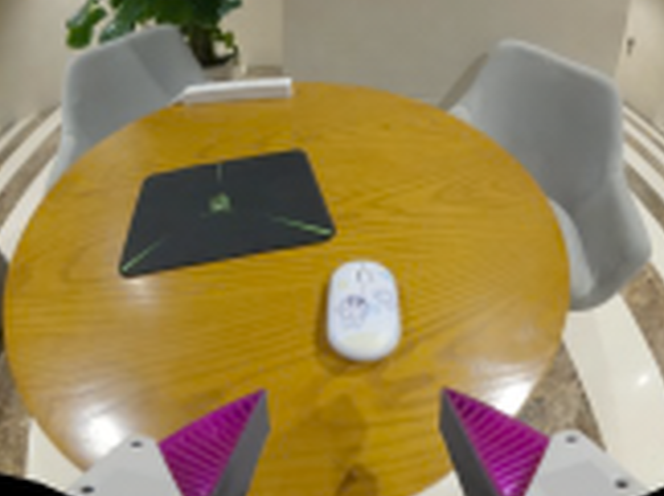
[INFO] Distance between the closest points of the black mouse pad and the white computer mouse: 65 mm
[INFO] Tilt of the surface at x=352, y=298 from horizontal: 7 deg
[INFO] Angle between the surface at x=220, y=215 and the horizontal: 2 deg
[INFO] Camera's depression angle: 44 deg
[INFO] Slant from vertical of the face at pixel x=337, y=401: 90 deg
